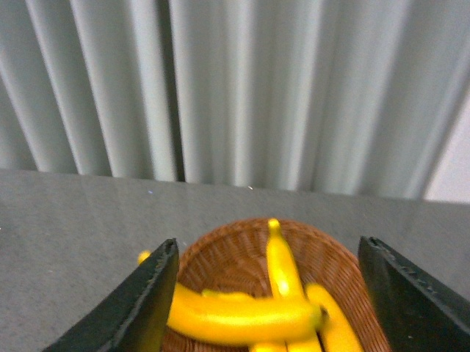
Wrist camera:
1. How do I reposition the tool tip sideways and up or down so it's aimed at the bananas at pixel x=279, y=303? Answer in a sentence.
The alignment correction needed for the bananas at pixel x=279, y=303 in the tool frame is 4.0cm right and 20.8cm down.
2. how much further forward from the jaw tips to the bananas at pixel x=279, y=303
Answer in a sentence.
The approach-axis offset between the TCP and the bananas at pixel x=279, y=303 is 13.2cm.
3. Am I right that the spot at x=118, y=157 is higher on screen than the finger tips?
Yes.
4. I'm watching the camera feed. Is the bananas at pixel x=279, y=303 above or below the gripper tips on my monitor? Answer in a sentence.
In the picture, the bananas at pixel x=279, y=303 is below the gripper tips.
